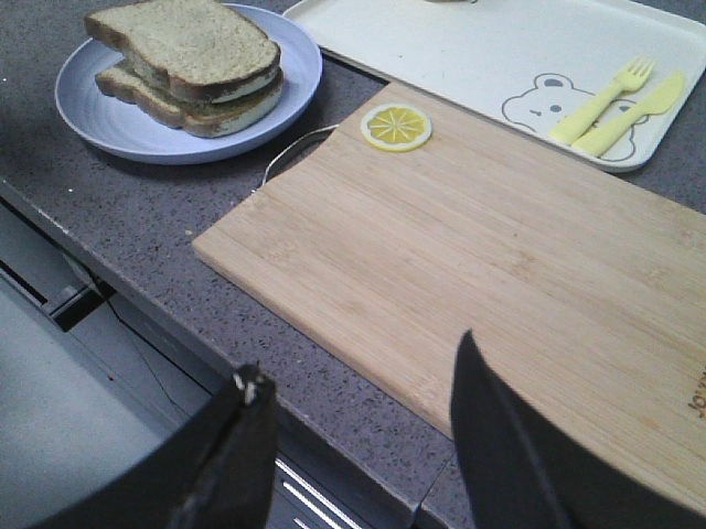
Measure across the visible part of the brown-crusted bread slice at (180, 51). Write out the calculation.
True size ≈ 12.9 cm
Endpoints: (119, 51), (279, 51)
Apparent size = 279 − 119 = 160 px
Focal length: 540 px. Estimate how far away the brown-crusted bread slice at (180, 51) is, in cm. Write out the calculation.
Distance from the camera = focal length × true size ÷ apparent size = 540 × 12.9 ÷ 160 = 43.5 cm
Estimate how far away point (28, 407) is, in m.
1.189
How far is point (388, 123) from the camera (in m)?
0.442
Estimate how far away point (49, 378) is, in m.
1.231
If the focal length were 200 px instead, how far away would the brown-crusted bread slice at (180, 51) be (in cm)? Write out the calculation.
Distance from the camera = focal length × true size ÷ apparent size = 200 × 12.9 ÷ 160 = 16.1 cm
